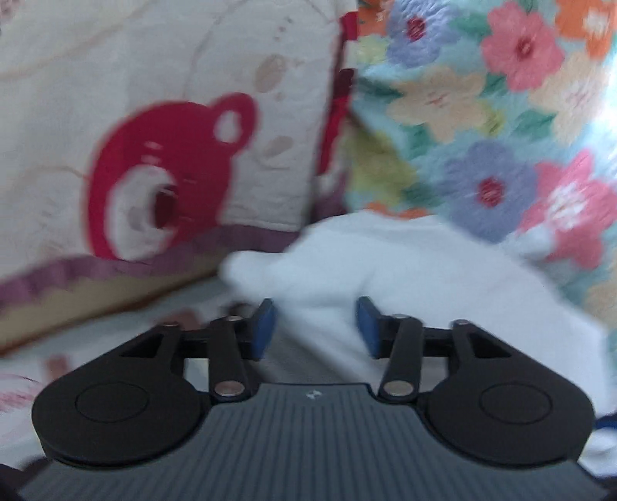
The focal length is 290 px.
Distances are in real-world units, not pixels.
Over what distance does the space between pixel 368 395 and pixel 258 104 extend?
31.1 cm

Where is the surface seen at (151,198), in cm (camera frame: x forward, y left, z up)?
(25.8, 16.4, 4.7)

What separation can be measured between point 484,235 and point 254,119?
35.6cm

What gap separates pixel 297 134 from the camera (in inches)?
13.92

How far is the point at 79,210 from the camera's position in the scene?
0.696 feet

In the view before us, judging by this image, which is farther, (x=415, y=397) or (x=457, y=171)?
(x=457, y=171)

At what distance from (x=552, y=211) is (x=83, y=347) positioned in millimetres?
625

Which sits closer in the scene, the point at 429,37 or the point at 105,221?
the point at 105,221

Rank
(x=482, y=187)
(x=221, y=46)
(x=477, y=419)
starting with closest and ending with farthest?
(x=477, y=419) → (x=221, y=46) → (x=482, y=187)

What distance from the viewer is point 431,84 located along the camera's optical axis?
355mm

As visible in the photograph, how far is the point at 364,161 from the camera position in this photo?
0.435m

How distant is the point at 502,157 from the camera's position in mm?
352

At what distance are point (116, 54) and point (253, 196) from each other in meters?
0.250

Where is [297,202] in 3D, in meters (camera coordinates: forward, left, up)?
(0.422, 0.023, 0.061)

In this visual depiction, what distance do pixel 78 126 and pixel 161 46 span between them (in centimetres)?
10.0

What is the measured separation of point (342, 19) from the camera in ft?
0.932

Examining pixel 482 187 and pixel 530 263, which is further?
pixel 482 187

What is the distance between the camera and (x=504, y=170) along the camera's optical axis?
1.155 ft

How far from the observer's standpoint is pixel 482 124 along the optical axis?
36.7 cm

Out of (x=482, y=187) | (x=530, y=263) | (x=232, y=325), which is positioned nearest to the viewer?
(x=232, y=325)

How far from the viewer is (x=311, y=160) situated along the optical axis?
1.282ft

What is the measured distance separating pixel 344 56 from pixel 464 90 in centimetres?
19.5

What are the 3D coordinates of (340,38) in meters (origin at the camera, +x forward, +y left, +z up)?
(0.300, -0.035, 0.263)
